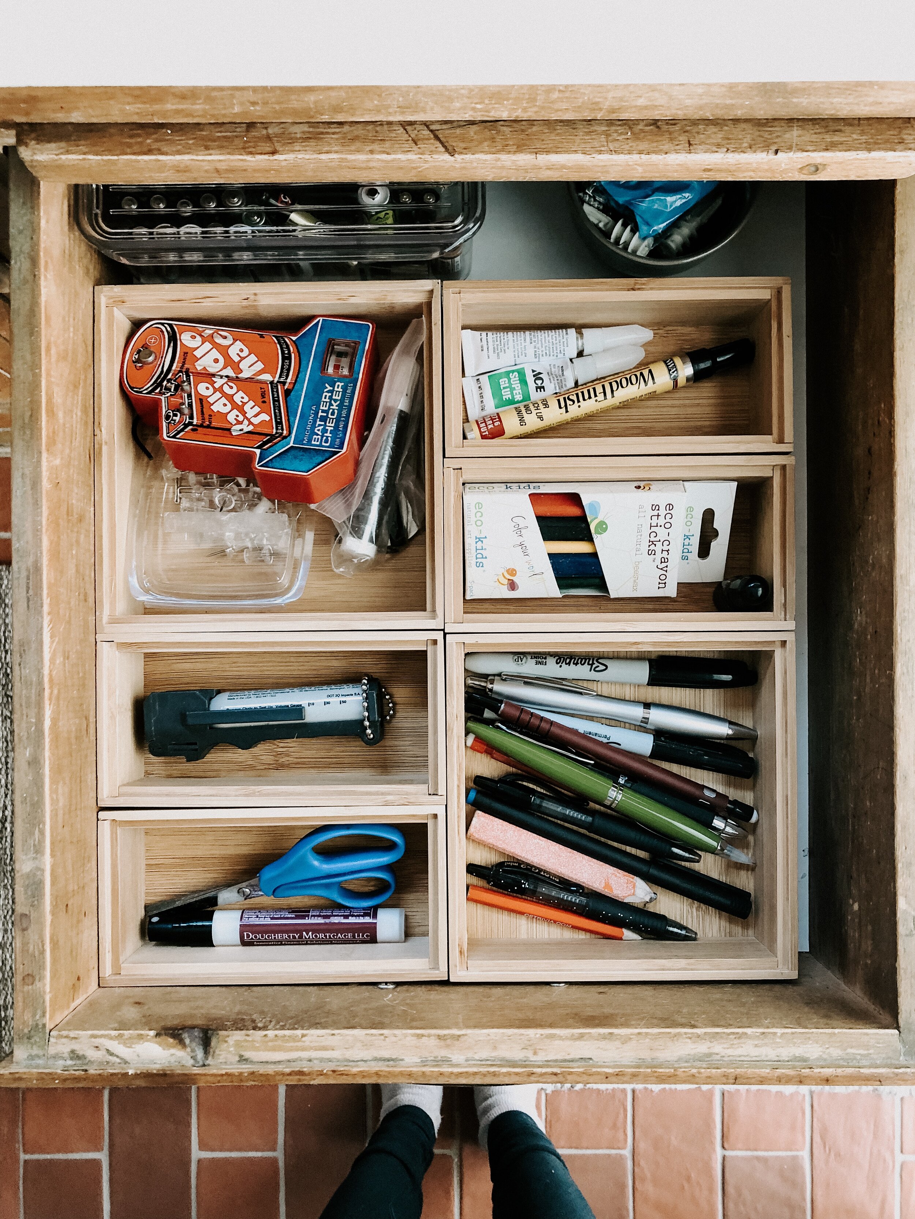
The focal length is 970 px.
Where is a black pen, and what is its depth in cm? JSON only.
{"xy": [617, 667], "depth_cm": 46.0}
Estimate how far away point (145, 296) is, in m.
0.435
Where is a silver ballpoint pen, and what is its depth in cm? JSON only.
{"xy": [612, 708], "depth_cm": 45.6}
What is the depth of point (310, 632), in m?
0.429
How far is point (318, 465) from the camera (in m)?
0.427
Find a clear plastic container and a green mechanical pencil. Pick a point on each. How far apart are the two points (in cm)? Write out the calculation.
Clear plastic container: pixel (284, 226), depth ≈ 41.1 cm
Green mechanical pencil: pixel (607, 793), depth ≈ 44.9 cm
Difference in the image plane ≈ 28.6 cm
Depth difference = 44.9 - 41.1 = 3.8 cm
Straight-line distance = sqrt(difference in the image plane^2 + depth difference^2) = sqrt(28.6^2 + 3.8^2) = 28.9 cm
